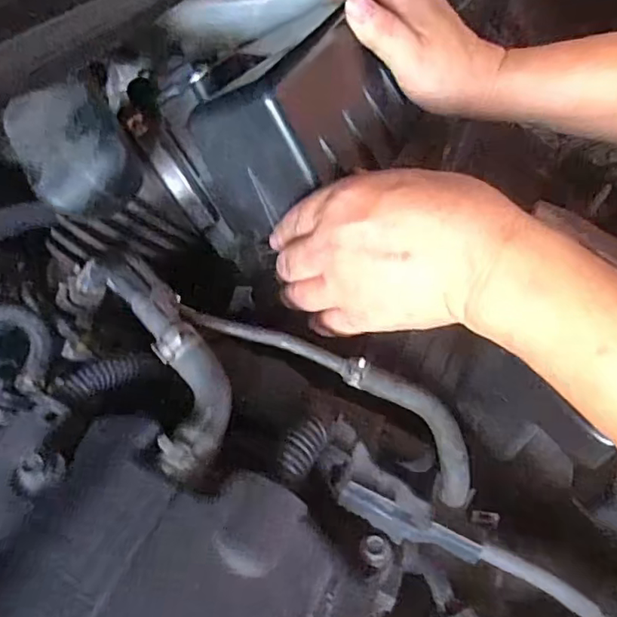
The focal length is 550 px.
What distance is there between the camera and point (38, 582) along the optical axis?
209 mm

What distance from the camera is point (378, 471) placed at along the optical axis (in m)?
0.28

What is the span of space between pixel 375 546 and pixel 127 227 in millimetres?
243

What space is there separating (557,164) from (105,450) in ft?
1.21

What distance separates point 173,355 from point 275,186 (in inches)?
4.88

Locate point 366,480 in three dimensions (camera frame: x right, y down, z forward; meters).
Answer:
(0.030, 0.088, 0.282)

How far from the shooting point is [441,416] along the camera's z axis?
27.8 centimetres

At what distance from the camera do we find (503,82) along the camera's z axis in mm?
357

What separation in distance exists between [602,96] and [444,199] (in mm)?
176

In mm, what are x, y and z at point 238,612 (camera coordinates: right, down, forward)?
(-27, 117, 213)

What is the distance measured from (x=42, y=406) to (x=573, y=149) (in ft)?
1.30

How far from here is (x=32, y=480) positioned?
0.831ft

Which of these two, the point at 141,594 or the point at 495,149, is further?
the point at 495,149

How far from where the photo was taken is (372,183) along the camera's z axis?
0.27 meters

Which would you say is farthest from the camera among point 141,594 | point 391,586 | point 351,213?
point 391,586

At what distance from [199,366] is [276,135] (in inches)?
5.41

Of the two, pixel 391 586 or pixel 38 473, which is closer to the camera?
pixel 38 473

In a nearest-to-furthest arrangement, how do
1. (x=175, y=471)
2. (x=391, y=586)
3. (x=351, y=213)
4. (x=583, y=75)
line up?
(x=175, y=471) → (x=351, y=213) → (x=391, y=586) → (x=583, y=75)

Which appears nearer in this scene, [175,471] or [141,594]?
[141,594]

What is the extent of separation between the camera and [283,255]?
0.32 metres

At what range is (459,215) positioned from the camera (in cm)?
25.0

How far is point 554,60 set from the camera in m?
0.35

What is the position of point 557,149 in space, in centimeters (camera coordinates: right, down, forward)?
(18.8, -12.0, 41.8)
